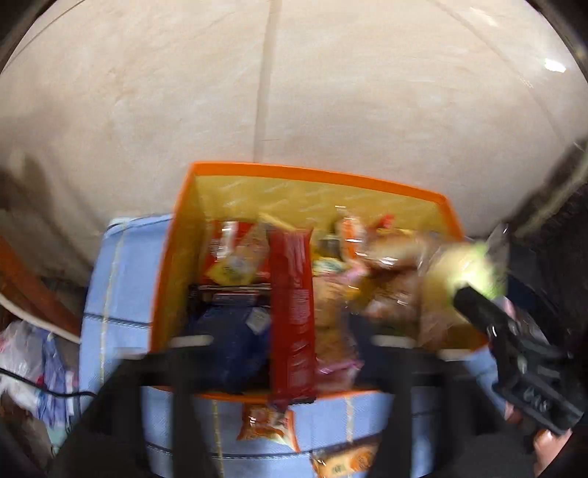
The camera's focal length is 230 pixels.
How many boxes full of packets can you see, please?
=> Just one box.
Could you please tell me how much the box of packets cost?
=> I'm sorry, but the photo can't show what the box cost.
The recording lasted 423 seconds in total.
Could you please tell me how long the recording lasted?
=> The recording lasted 423 seconds.
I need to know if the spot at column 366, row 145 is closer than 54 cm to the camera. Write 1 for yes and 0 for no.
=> 1
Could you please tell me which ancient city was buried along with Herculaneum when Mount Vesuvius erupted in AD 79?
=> Pompeii was buried by that eruption as well.
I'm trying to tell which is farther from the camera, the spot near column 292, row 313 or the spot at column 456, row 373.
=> Of the two, the spot near column 292, row 313 and the spot at column 456, row 373, the farther is the spot near column 292, row 313.
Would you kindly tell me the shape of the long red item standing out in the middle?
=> A long, narrow rectangle.
